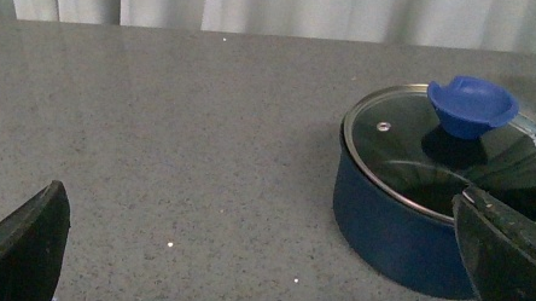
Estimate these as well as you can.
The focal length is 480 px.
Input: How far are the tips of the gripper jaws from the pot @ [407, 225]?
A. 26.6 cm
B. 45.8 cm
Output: A
